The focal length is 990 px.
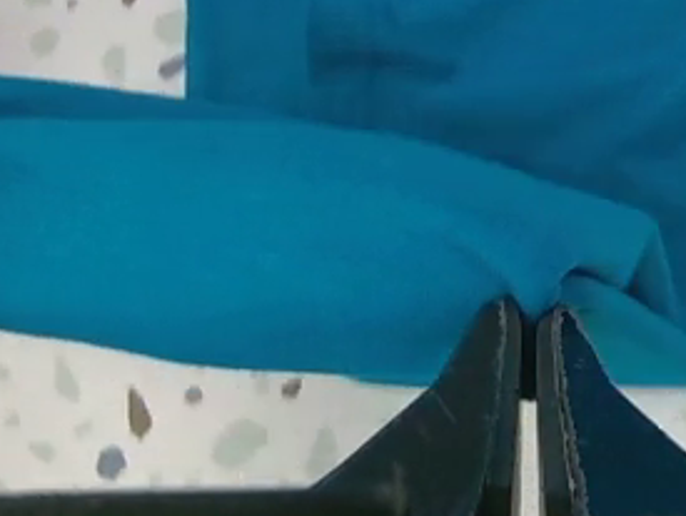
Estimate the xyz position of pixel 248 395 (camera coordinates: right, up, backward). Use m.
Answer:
(-0.033, -0.050, -0.379)

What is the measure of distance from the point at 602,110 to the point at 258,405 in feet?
0.56

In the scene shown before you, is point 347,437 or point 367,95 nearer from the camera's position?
point 367,95

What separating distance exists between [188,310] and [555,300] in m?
0.07

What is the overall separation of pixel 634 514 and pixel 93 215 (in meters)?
0.14

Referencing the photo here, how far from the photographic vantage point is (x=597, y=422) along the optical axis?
0.308 feet

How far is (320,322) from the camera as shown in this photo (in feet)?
0.58

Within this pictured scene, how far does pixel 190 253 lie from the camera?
0.608 ft

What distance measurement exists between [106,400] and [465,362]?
1.049 feet

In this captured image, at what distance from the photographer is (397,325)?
6.54 inches

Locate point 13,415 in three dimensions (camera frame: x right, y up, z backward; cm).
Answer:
(-13.2, -6.4, -43.9)

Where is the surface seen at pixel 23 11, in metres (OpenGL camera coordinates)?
(-0.122, 0.097, -0.407)

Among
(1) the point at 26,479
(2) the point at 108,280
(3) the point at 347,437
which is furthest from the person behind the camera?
(1) the point at 26,479

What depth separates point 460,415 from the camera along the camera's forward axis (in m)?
0.10

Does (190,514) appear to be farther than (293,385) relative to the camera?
No

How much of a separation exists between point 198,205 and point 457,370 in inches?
3.21

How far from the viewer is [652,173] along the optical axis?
0.924ft

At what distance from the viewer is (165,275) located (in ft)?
0.63

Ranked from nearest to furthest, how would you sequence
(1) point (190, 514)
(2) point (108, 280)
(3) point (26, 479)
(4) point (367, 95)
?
(1) point (190, 514) < (2) point (108, 280) < (4) point (367, 95) < (3) point (26, 479)

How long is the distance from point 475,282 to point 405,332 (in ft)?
0.07

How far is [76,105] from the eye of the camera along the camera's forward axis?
0.673 ft

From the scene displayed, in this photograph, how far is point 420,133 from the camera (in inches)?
12.69
